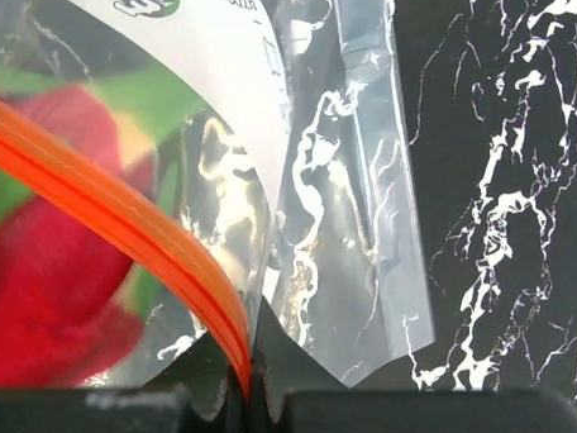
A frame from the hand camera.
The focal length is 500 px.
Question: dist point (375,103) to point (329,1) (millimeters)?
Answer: 60

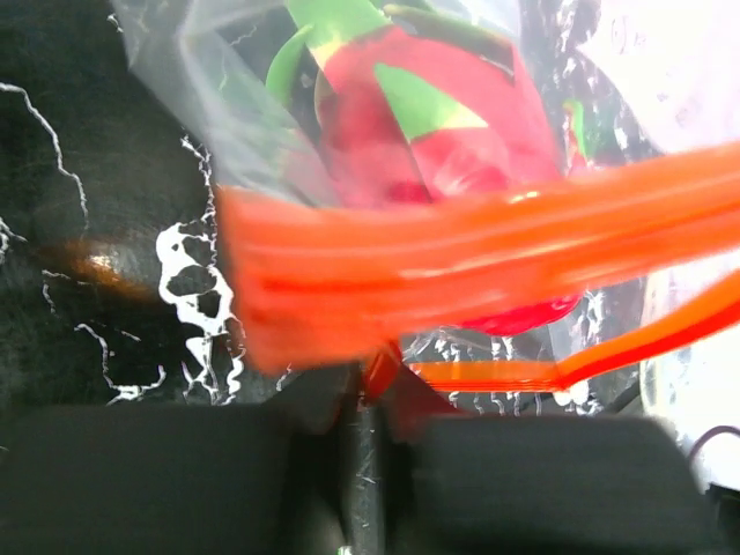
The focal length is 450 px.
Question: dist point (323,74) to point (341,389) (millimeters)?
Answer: 150

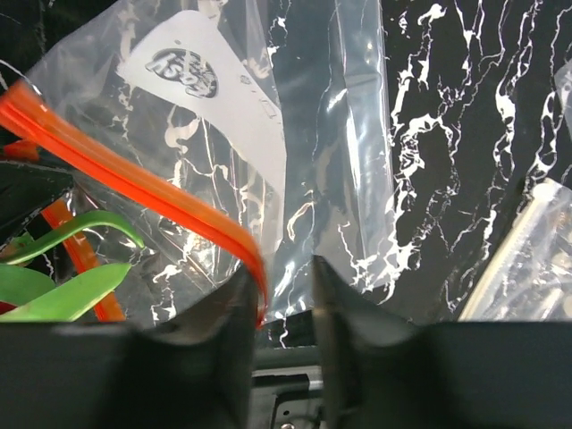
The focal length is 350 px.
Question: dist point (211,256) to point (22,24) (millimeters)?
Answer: 179

